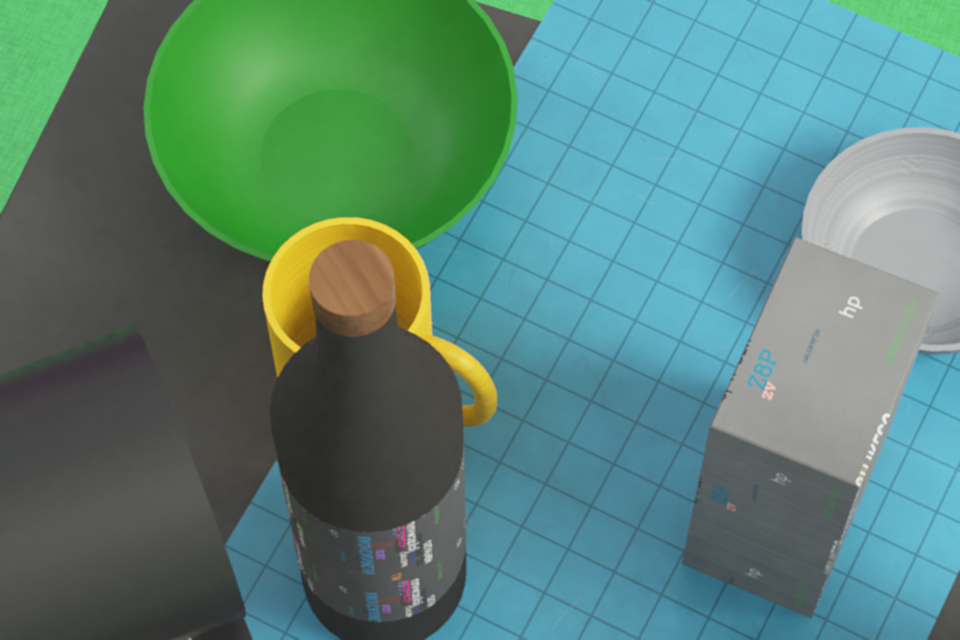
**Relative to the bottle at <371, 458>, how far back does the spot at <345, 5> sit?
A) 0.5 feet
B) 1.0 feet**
B

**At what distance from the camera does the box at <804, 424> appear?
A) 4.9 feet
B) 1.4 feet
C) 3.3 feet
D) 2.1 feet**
C

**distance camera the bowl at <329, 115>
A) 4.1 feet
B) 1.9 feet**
A

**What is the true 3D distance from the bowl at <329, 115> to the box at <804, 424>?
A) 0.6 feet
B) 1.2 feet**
B

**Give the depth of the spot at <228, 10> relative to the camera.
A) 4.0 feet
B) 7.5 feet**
A

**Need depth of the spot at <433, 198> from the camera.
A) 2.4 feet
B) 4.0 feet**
B

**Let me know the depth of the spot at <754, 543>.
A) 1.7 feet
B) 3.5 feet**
B

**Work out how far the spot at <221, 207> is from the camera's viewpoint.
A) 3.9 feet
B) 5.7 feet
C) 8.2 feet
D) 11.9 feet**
A

